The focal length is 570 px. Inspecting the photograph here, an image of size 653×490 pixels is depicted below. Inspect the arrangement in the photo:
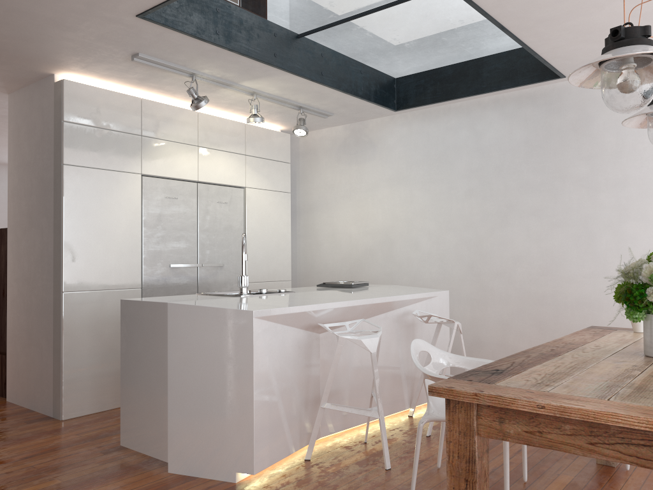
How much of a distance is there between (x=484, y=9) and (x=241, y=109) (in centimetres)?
262

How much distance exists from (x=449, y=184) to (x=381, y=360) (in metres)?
1.93

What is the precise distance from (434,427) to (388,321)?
0.76 metres

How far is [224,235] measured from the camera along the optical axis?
5212 mm

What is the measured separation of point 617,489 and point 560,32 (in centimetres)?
259

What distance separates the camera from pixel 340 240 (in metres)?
5.81

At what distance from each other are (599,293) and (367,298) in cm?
188

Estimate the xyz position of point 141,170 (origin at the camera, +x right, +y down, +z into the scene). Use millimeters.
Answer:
(-1491, -598, 4553)

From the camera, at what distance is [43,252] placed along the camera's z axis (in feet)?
13.8

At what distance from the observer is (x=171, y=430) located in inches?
118

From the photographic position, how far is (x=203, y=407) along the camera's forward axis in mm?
2937

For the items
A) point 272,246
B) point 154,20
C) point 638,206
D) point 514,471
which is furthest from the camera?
point 272,246

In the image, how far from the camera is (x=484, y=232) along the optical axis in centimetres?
483

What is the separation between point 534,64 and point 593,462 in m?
2.94

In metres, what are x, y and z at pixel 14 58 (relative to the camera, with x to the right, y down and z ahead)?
(-2.11, -1.26, 3.83)

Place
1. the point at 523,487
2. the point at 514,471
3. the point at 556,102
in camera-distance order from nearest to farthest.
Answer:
the point at 523,487, the point at 514,471, the point at 556,102

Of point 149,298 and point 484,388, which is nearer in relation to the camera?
point 484,388

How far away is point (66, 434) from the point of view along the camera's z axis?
3695 millimetres

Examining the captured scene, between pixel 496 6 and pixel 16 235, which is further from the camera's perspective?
pixel 16 235

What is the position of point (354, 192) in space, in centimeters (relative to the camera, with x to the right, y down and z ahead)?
(28, -53, 571)

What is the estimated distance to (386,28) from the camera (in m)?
4.12

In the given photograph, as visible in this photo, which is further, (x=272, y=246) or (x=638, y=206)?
(x=272, y=246)

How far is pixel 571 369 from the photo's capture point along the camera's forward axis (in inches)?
78.2
